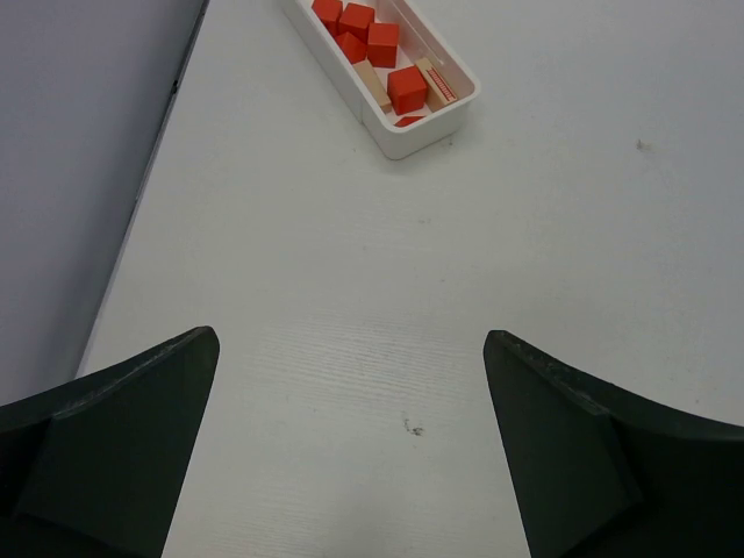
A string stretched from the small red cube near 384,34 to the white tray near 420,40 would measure 4.3 cm.
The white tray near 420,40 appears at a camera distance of 42.9 cm.
